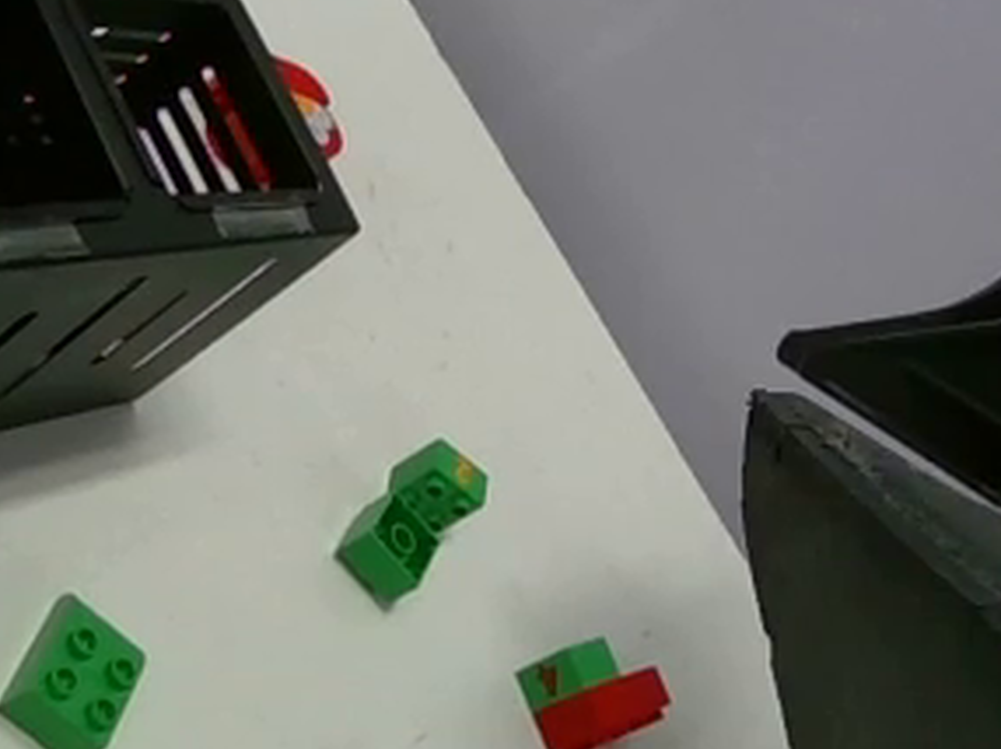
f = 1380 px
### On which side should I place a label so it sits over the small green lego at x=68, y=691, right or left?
Left

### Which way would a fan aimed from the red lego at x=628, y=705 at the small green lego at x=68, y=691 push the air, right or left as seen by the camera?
Left

